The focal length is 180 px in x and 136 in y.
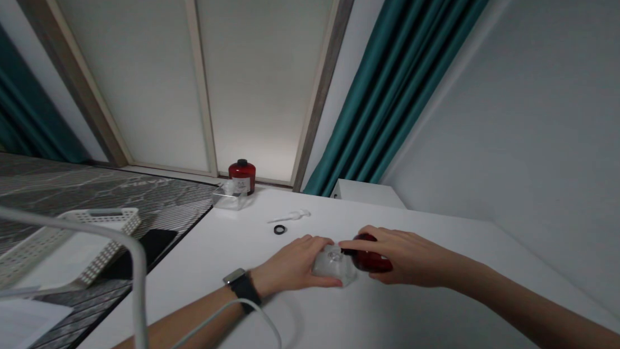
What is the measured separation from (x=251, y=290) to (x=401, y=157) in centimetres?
131.3

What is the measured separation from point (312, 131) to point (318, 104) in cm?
24.1

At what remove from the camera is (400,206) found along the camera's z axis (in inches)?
46.10

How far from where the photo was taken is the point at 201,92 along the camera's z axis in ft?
3.919

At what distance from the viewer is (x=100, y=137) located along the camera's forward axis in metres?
1.530

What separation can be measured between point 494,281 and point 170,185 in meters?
1.063

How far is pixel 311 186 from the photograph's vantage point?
1.510 m

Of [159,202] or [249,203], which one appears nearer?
[249,203]

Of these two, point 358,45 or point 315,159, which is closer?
point 358,45

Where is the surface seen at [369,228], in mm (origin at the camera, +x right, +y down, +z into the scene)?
(104, 126, 317)

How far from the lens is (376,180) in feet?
4.541

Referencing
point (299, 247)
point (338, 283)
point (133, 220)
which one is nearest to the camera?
point (338, 283)

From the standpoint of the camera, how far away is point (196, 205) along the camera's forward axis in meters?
0.738

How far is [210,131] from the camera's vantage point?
1.461 metres

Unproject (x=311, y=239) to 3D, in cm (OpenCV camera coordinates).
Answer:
(0.2, 17.0, 35.6)

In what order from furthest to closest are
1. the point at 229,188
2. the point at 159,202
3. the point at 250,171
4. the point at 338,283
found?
the point at 159,202, the point at 250,171, the point at 229,188, the point at 338,283

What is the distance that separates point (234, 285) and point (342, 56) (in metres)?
1.256

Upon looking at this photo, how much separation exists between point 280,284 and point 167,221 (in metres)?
0.586

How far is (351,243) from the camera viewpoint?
0.960 ft

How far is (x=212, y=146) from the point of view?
5.184ft

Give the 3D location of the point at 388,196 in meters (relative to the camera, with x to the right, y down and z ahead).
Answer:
(0.542, 0.198, 1.234)

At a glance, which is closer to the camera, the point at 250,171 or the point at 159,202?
the point at 250,171

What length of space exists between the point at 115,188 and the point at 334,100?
4.007 ft
